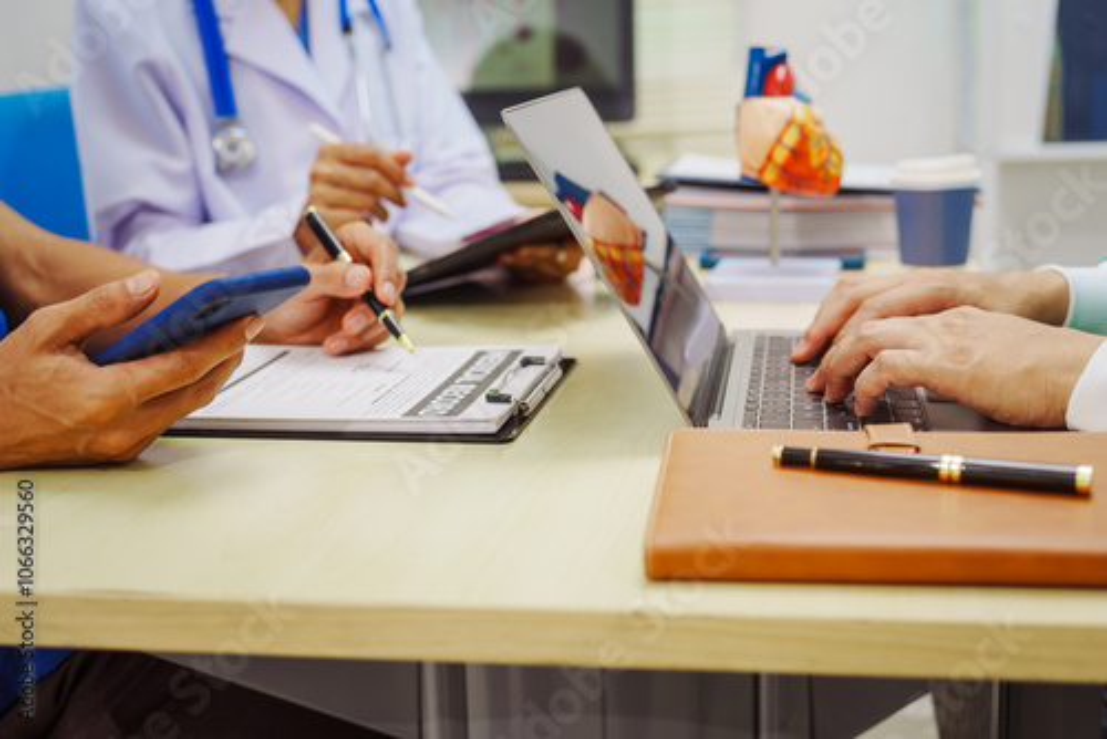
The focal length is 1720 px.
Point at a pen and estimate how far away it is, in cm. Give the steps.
Position in the image: (944, 470)
Opposite edges: (773, 454), (1090, 481)
Span in the image = √((1090 - 773)² + (481 - 454)²) = 318 px
Actual span ≈ 14.8 cm
Distance = focal length × actual span / span in the image = 1720 × 14.8 / 318 = 80.1 cm
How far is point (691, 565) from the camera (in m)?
0.769
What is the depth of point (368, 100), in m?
1.766
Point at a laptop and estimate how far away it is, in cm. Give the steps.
Position in the image: (680, 297)
Opposite edges: (503, 116), (977, 430)
Span in the image = √((977 - 503)² + (430 - 116)²) = 569 px
Actual span ≈ 33.6 cm
Distance = focal length × actual span / span in the image = 1720 × 33.6 / 569 = 101.6 cm
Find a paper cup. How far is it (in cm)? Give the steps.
Position in the image: (935, 209)
Opposite edges: (930, 266), (942, 158)
Span in the image = √((942 - 930)² + (266 - 158)²) = 109 px
Actual span ≈ 8.9 cm
Distance = focal length × actual span / span in the image = 1720 × 8.9 / 109 = 140.4 cm
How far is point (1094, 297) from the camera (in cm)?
113.5
